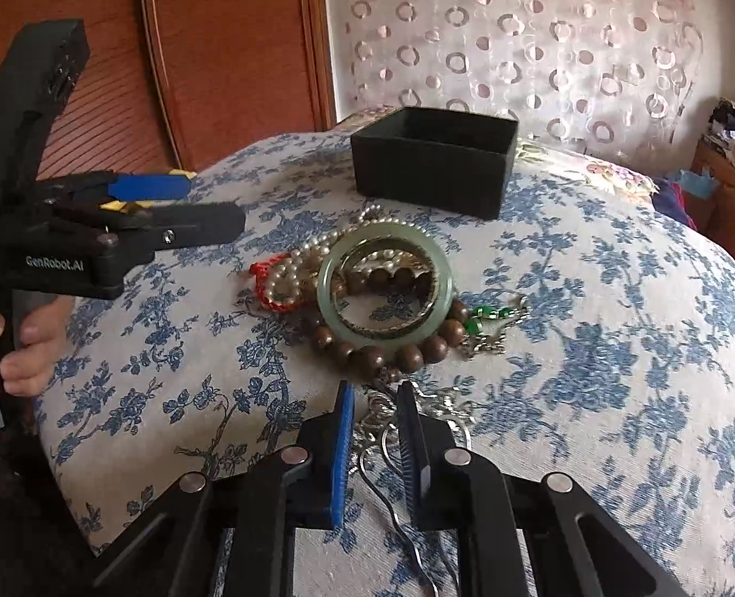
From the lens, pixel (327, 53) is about 185.7 cm away.
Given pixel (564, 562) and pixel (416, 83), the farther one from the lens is pixel (416, 83).
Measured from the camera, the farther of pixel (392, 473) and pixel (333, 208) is pixel (333, 208).
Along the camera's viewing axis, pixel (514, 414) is 13.5 cm out.
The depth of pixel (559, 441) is 12.2 cm.
